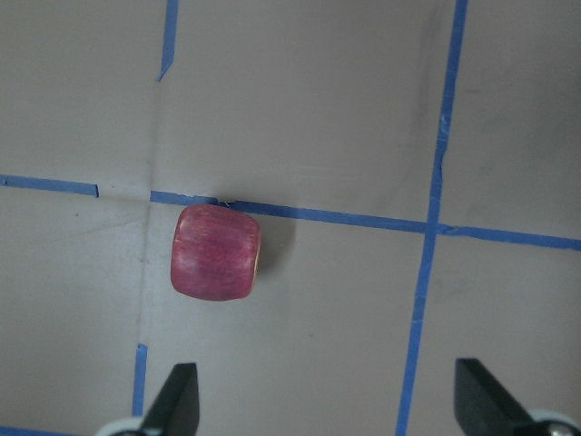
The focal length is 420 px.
Question: How far is pixel (480, 374) from where the picture was taken, in centimeters?
Answer: 13 centimeters

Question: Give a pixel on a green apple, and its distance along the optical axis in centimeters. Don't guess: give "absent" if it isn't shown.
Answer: absent

Question: Pixel (85, 391) is how far from the camera, in centimeters?
Answer: 40 centimeters

